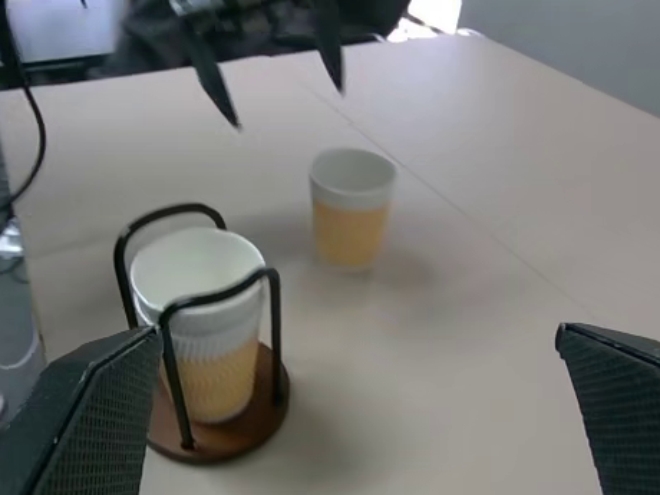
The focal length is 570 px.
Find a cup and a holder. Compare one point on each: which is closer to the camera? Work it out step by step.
Cup: at (353, 180), depth ≈ 45.9 cm
Holder: at (228, 441), depth ≈ 33.9 cm
Depths: 33.9 < 45.9
Answer: holder
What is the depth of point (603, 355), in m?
0.090
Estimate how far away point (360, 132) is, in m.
0.670
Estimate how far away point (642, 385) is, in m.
0.079
